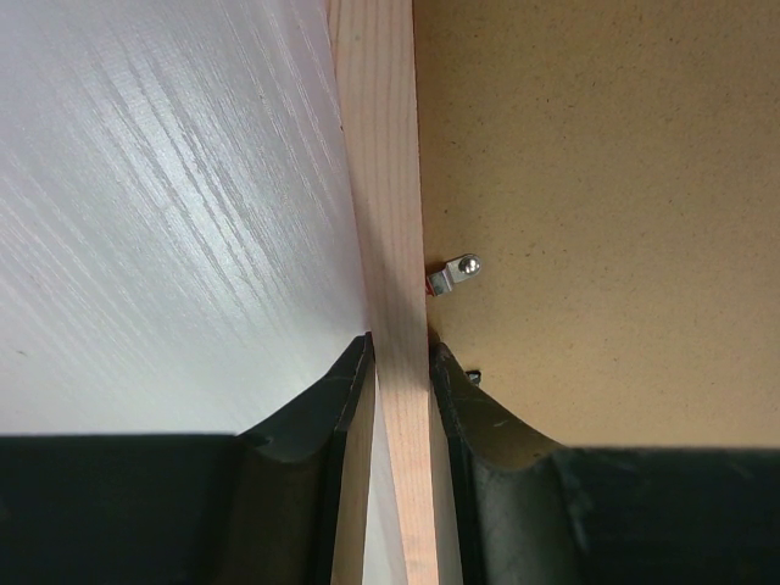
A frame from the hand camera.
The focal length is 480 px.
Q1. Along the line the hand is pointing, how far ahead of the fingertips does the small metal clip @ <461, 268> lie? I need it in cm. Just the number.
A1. 1

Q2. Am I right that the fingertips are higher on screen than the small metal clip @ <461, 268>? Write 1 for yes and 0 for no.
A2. 0

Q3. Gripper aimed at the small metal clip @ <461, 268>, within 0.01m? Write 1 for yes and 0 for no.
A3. 0

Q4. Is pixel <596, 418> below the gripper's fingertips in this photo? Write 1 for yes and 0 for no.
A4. 1

